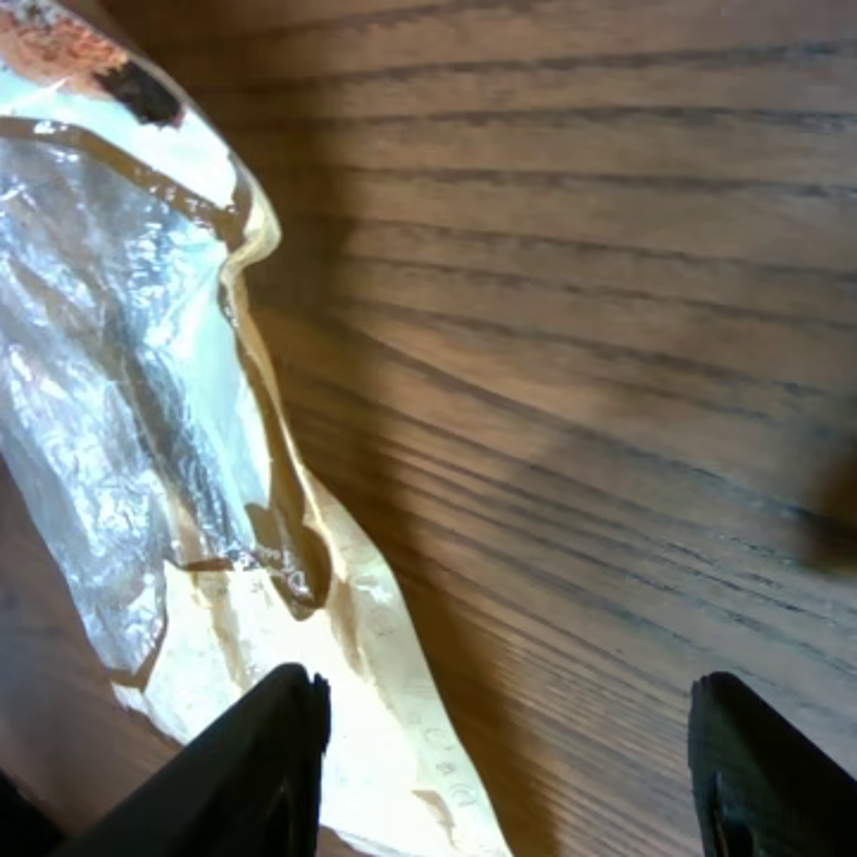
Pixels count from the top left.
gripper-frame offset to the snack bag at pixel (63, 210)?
left: 7.5 centimetres / up: 5.1 centimetres / forward: 5.4 centimetres

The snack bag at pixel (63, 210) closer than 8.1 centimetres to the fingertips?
no

